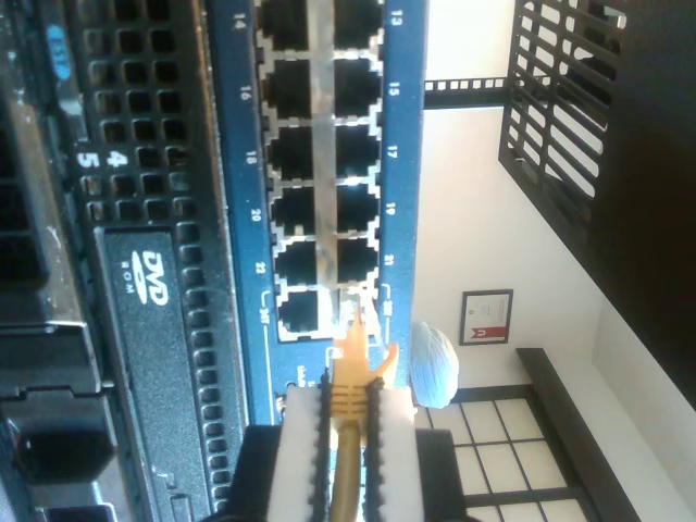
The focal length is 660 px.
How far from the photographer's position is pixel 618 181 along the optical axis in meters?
0.380

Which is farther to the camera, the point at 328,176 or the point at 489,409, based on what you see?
the point at 489,409

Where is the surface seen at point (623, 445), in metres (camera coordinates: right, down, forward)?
(1.593, 1.111, 3.973)

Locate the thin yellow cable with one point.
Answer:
(347, 469)

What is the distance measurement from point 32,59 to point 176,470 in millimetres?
107

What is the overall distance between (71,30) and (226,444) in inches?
4.18

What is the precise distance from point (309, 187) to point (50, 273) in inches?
2.26

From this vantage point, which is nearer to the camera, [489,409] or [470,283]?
[470,283]

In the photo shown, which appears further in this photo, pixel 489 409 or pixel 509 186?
pixel 489 409

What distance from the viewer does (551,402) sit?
4264 millimetres

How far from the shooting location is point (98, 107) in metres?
0.125

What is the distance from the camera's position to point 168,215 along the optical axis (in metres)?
0.139

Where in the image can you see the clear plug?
(353, 315)

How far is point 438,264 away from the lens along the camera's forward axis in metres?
3.852

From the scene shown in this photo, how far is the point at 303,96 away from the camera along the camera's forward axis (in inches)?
5.55

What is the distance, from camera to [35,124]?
12.5 centimetres

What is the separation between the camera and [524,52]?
53.4 cm

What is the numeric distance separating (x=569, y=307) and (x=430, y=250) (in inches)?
44.50

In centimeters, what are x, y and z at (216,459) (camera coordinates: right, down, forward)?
(-3.7, 5.3, 17.6)

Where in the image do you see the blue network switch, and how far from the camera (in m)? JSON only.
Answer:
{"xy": [310, 163], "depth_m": 0.149}
